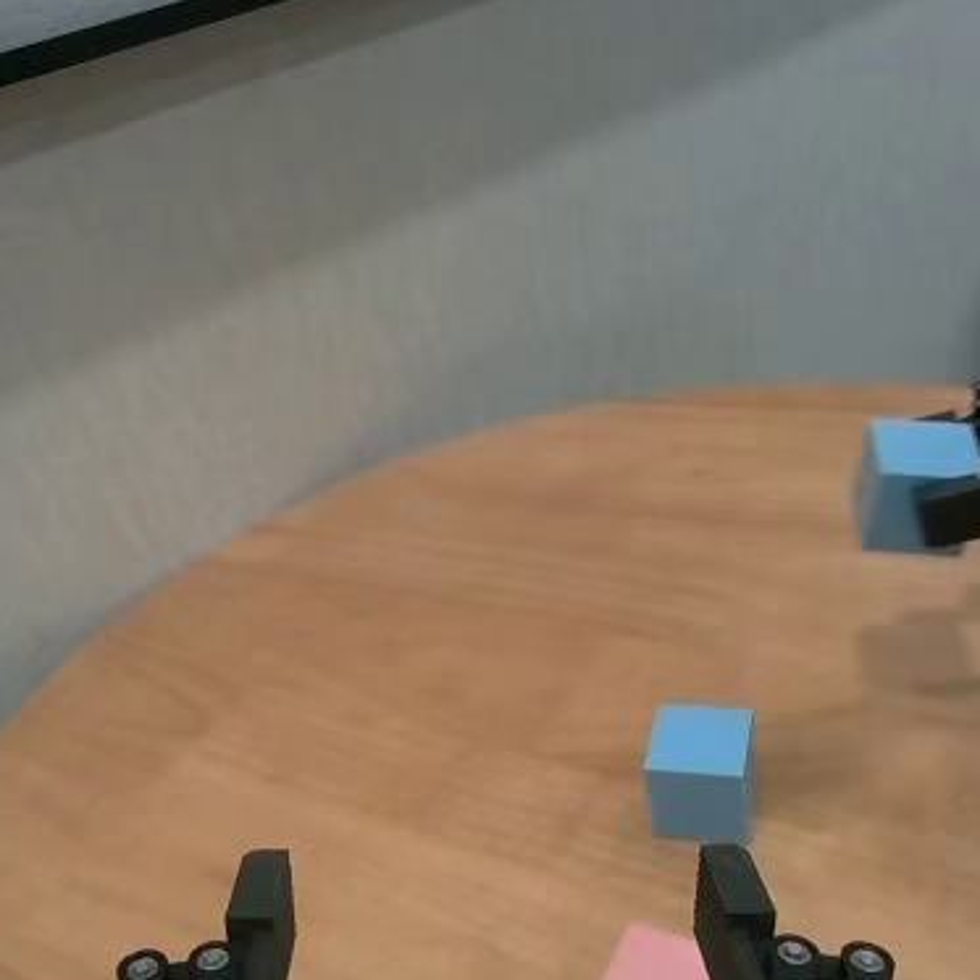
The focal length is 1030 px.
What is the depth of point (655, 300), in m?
0.744
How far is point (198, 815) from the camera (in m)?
0.383
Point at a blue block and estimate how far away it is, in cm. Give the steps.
Pixel: (694, 768)
Edge pixels: (698, 705), (698, 839)
Size in the image = 839 - 705 = 134 px
Physical size: about 4.1 cm
Distance = focal length * physical size / size in the image = 1030 * 4.1 / 134 = 31.5 cm
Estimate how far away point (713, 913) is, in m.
0.164
